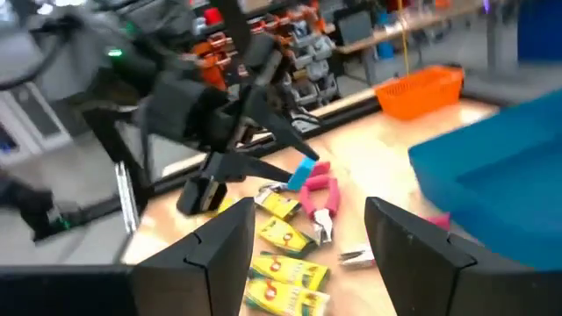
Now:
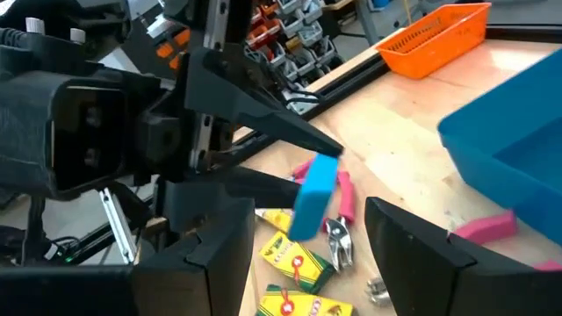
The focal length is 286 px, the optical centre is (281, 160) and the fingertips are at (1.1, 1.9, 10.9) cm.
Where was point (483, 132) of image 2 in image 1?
[442, 160]
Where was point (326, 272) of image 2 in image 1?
[309, 245]
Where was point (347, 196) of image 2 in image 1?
[333, 195]
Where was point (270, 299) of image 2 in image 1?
[262, 261]
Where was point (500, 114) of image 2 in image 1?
[457, 150]
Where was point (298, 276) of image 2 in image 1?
[287, 246]
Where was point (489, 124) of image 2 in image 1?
[448, 155]
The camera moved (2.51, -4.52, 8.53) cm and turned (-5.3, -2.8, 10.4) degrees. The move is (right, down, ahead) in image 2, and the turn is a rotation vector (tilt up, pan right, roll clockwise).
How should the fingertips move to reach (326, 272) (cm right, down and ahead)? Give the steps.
In image 1: (309, 245)
Lens distortion: small
Without the rotation = (309, 245) rotated by (5.3, 2.8, -10.4) degrees = (335, 210)
Parallax in y = 210 - 272 = -62 px
Pixels from centre = 210 - 160 = 50 px
Depth = (focal length · move down - pixels from centre · move ahead) / parallax = (286 · (-4.52) - 50 · 8.53) / (-62) = (-1292.72 - 426.5) / (-62) = -1719.22 / (-62) = 27.7 cm
Right of the camera ≈ 4.3 cm
Down from the camera ≈ 11.0 cm
Offset = (right, down, depth) - fingertips = (4.3, 11.0, 27.7) - (1.1, 1.9, 10.9) = (3.2, 9.1, 16.8) cm
Between the fingers? no
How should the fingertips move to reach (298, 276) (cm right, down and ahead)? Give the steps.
In image 1: (287, 246)
Lens distortion: small
Without the rotation = (287, 246) rotated by (5.3, 2.8, -10.4) degrees = (313, 215)
Parallax in y = 215 - 276 = -61 px
Pixels from centre = 215 - 160 = 55 px
Depth = (focal length · move down - pixels from centre · move ahead) / parallax = (286 · (-4.52) - 55 · 8.53) / (-61) = (-1292.72 - 469.15) / (-61) = -1761.87 / (-61) = 28.9 cm
Right of the camera ≈ 1.7 cm
Down from the camera ≈ 11.9 cm
Offset = (right, down, depth) - fingertips = (1.7, 11.9, 28.9) - (1.1, 1.9, 10.9) = (0.6, 10.0, 18.0) cm
Between the fingers? no
